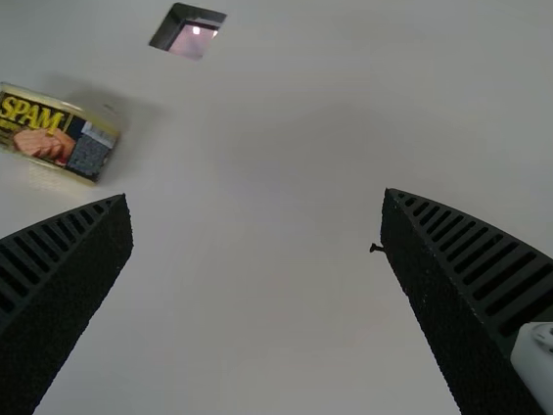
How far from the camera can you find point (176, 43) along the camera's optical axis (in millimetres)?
355

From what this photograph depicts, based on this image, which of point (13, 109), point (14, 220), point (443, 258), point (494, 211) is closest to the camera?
point (443, 258)

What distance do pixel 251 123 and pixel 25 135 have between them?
17.0 cm

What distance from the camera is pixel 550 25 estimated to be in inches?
10.53

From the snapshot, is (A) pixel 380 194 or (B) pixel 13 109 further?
(B) pixel 13 109

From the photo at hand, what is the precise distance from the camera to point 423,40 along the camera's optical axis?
0.951 feet

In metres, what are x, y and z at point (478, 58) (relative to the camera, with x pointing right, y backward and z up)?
(0.146, -0.274, 0.108)

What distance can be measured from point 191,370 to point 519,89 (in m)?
0.295

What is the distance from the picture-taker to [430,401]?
0.217m

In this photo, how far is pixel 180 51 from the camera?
1.152 feet

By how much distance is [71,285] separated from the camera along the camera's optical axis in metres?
0.090

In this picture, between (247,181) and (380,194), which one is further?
(247,181)

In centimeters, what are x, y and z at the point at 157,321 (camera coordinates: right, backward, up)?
(-8.6, -27.7, -8.2)

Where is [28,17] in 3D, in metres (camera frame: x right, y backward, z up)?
(-0.270, -0.417, 0.208)

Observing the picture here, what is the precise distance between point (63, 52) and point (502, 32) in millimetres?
399

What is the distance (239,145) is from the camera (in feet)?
0.994

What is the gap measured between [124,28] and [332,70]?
0.715ft

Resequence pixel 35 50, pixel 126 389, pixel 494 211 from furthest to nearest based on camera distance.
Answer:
pixel 35 50, pixel 126 389, pixel 494 211

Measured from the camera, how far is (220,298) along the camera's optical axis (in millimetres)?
269

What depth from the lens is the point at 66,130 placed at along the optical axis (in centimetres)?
28.4

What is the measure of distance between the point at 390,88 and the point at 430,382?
0.658 ft

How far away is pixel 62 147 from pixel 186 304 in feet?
0.485

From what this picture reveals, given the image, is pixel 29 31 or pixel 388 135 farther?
pixel 29 31
